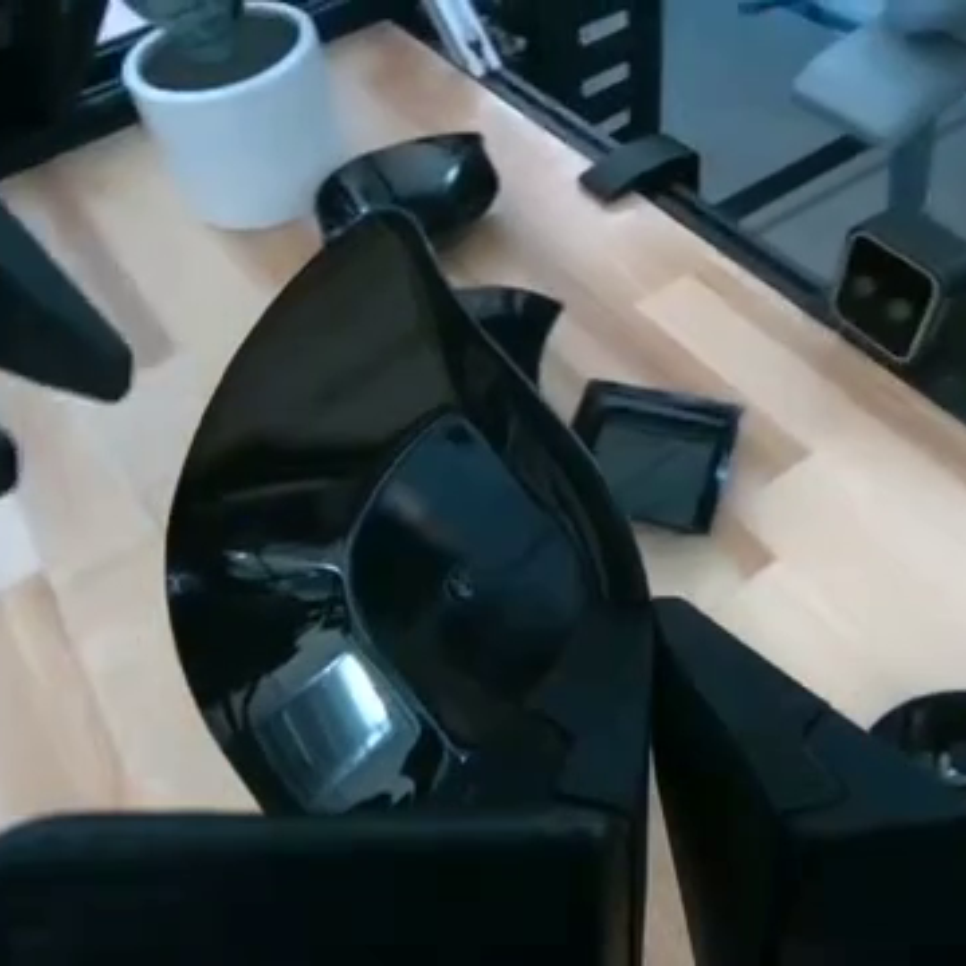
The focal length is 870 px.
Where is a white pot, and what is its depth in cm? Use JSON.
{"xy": [240, 122], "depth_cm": 40.6}
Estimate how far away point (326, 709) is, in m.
0.127
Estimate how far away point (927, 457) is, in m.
0.334
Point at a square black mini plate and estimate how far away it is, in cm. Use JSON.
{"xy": [658, 433], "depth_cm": 34.2}
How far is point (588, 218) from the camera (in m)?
0.436
